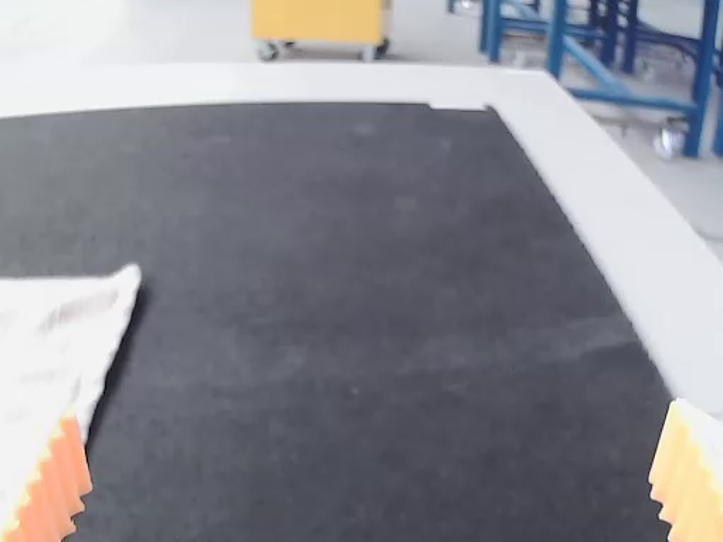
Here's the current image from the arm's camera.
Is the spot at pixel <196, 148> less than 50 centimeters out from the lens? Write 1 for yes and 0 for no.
0
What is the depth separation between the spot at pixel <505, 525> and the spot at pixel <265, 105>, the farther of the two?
Approximately 54.7 centimeters.
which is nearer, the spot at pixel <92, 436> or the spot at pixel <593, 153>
The spot at pixel <92, 436>.
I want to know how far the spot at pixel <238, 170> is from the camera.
Approximately 70.7 centimeters.
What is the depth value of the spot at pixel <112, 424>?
Approximately 39.3 centimeters.
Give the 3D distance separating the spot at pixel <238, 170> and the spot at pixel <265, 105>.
Approximately 20.7 centimeters.
